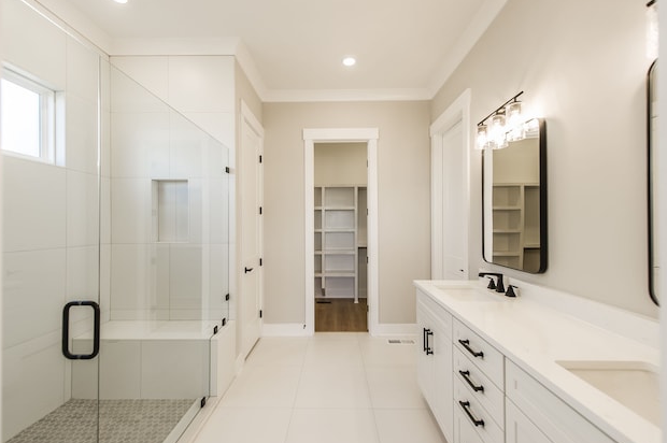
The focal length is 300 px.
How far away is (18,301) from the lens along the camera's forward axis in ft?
5.11

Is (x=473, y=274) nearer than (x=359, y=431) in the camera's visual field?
No

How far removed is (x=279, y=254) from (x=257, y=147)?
1242mm

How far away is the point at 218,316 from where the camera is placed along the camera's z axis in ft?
8.11

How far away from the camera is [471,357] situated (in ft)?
4.43

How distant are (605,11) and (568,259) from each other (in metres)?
1.06

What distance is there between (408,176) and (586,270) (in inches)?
91.8

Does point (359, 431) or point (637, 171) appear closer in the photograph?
point (637, 171)

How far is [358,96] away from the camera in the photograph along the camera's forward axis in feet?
11.4

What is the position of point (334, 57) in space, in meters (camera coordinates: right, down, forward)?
(0.01, -1.54, 2.82)

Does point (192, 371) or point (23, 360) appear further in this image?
point (192, 371)

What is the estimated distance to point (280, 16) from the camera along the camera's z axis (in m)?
2.27

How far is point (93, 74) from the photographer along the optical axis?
6.95 feet

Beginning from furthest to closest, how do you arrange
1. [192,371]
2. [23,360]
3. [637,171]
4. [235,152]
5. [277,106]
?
[277,106]
[235,152]
[192,371]
[23,360]
[637,171]

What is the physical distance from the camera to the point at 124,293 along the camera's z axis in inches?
85.2

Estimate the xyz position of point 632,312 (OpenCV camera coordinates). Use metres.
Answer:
(1.11, 0.34, 1.11)

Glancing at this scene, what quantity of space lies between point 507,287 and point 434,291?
1.49 ft

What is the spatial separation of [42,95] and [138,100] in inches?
22.2

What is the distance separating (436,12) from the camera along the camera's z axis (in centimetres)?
224

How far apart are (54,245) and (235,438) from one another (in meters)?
1.58

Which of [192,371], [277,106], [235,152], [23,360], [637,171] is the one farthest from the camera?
[277,106]

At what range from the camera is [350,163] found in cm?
526

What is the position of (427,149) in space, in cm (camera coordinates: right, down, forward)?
(110, -84, 351)
